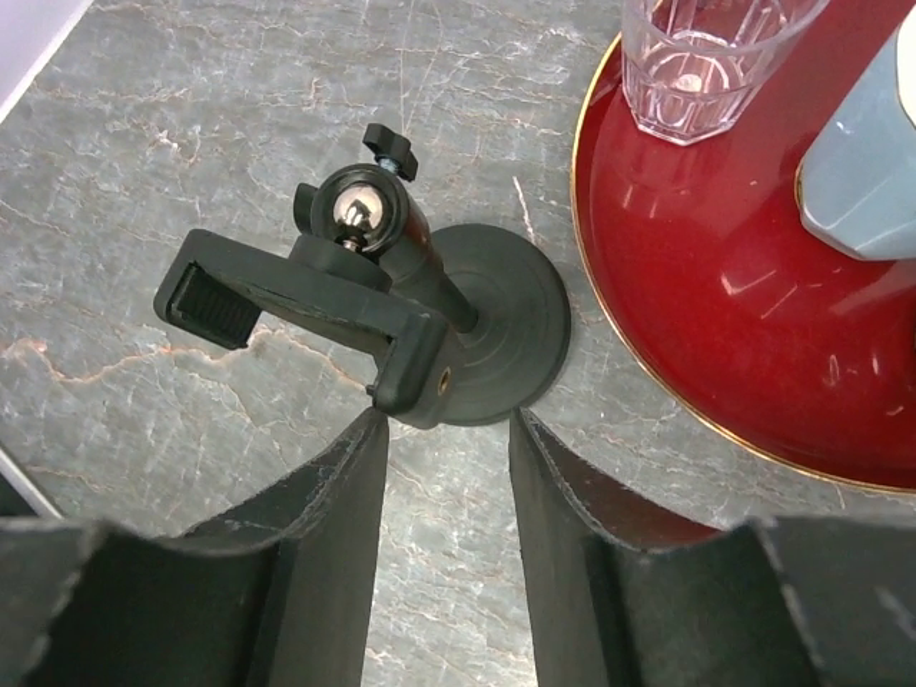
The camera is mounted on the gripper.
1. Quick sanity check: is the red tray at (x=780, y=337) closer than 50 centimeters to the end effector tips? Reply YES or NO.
YES
